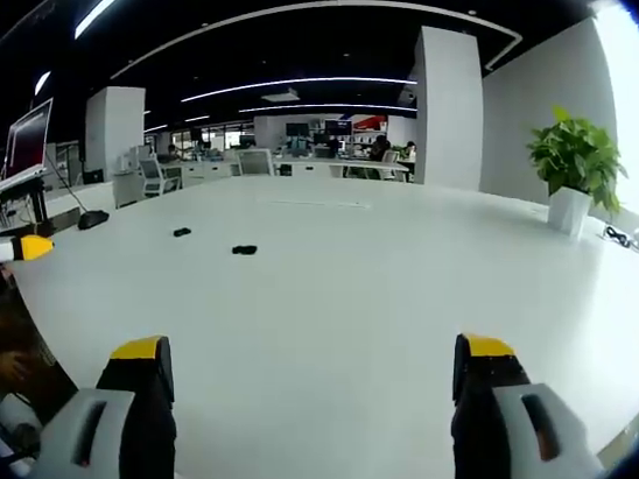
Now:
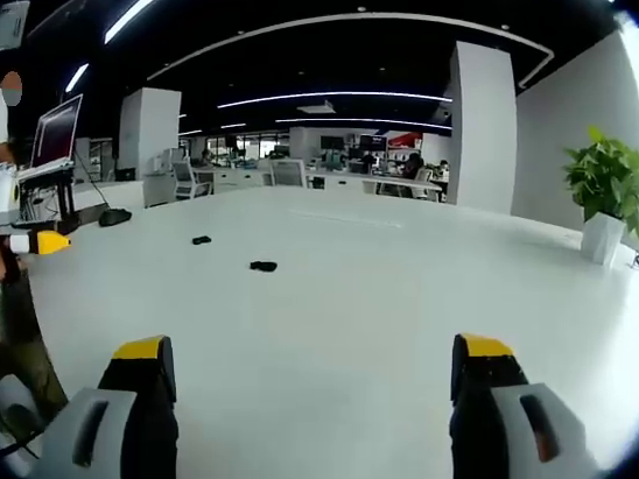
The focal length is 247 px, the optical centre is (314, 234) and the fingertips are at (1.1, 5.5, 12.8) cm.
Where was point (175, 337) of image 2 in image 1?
[171, 336]
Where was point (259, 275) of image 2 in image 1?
[242, 261]
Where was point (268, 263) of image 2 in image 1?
[249, 248]
